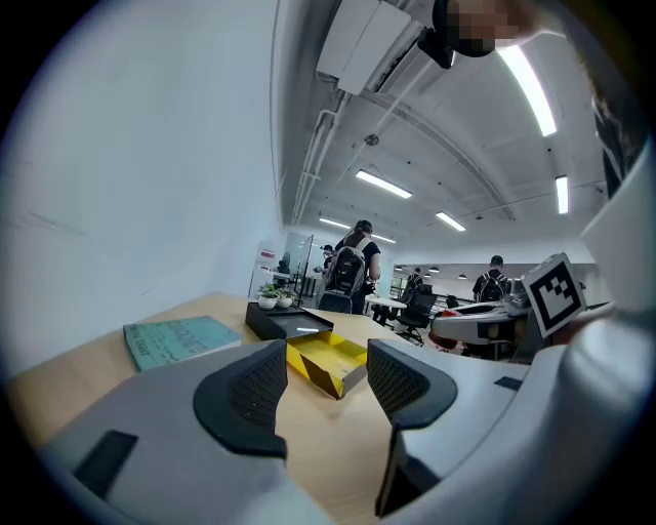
Q: How far is the spot at (397,131) away from the spot at (242,152)? (Unit: feet) Answer in a sentence.
A: Measured in 3D, the distance from the spot at (397,131) to the spot at (242,152) is 9.3 feet.
Q: Along the viewing direction, how far away is the spot at (253,256)? (Unit: feet) Answer in a sentence.
A: The range from the camera to the spot at (253,256) is 6.6 feet.
Q: Which is further into the scene, the spot at (442,216) or the spot at (452,173)? Answer in a sentence.
A: Depth comparison of the spot at (442,216) and the spot at (452,173): the farther is the spot at (442,216).
Q: Which is nearer to us in this shot, the spot at (411,153) or the spot at (397,131)? Answer in a sentence.
A: Out of the spot at (411,153) and the spot at (397,131), closest to the camera is the spot at (397,131).
Q: What's the camera's distance to the spot at (242,152)? (Unit: feet) Answer in a sentence.
A: In camera coordinates, the spot at (242,152) has a depth of 2.6 feet.
Q: Checking: how far is the spot at (421,133) from my camera right now? (Unit: feet) Answer in a sentence.
A: The spot at (421,133) lies at roughly 6.6 feet from the camera.
